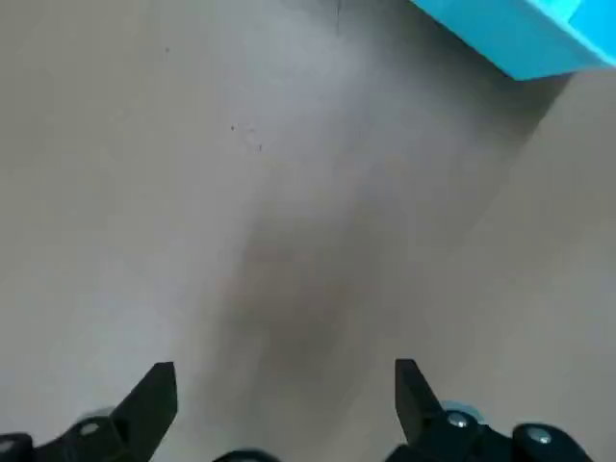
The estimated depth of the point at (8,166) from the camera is 13 inches.
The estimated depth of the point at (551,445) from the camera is 3 inches.
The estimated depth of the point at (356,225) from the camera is 13 inches.
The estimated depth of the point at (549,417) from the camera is 15 inches.
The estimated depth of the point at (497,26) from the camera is 10 inches.
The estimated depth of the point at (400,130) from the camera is 13 inches.
